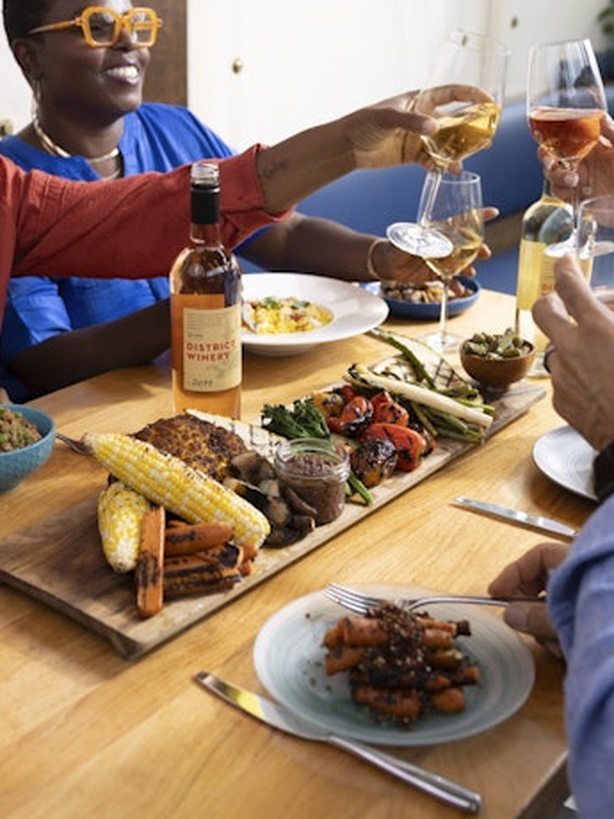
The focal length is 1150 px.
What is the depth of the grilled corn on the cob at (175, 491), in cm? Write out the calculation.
Edges: (84, 436), (266, 537)
True size across the line of sight ≈ 27.4 cm
Apparent size = √((266 − 84)² + (537 − 436)²) = 208 px
Depth = focal length × true size ÷ apparent size = 1150 × 27.4 ÷ 208 = 151.5 cm
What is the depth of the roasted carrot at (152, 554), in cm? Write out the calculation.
Edges: (151, 505), (148, 618)
True size across the line of sight ≈ 13.6 cm
Apparent size = √((151 − 148)² + (618 − 505)²) = 113 px
Depth = focal length × true size ÷ apparent size = 1150 × 13.6 ÷ 113 = 138.4 cm
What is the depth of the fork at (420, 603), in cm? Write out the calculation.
Edges: (325, 592), (545, 602)
True size across the line of sight ≈ 26.6 cm
Apparent size = √((545 − 325)² + (602 − 592)²) = 220 px
Depth = focal length × true size ÷ apparent size = 1150 × 26.6 ÷ 220 = 139.0 cm
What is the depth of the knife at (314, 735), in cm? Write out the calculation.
Edges: (193, 680), (481, 808)
True size across the line of sight ≈ 31.8 cm
Apparent size = √((481 − 193)² + (808 − 680)²) = 315 px
Depth = focal length × true size ÷ apparent size = 1150 × 31.8 ÷ 315 = 116.1 cm
